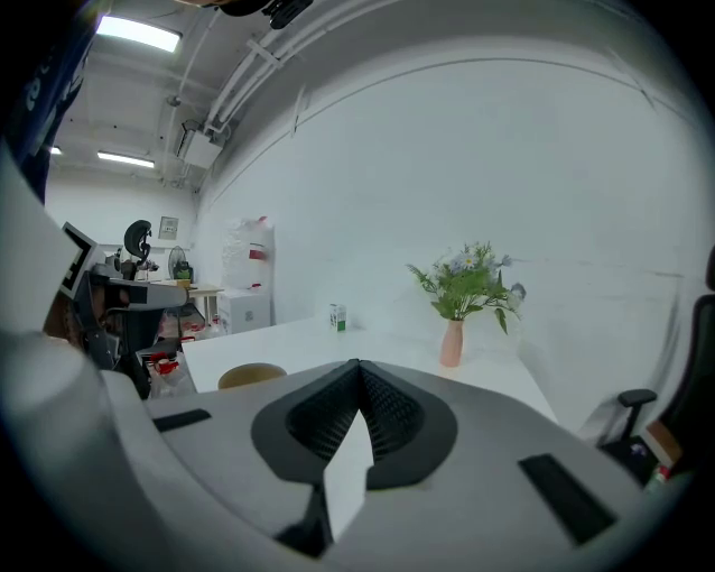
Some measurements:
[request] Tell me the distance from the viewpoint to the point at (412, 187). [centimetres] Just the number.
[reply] 59.0
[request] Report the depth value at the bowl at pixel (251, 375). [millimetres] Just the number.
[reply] 275
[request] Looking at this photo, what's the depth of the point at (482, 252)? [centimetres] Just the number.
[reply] 29.3
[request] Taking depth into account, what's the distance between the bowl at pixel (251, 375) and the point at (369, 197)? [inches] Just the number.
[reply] 29.3
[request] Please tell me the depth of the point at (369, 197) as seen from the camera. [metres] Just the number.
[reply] 0.693
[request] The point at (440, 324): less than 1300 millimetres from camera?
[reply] Yes
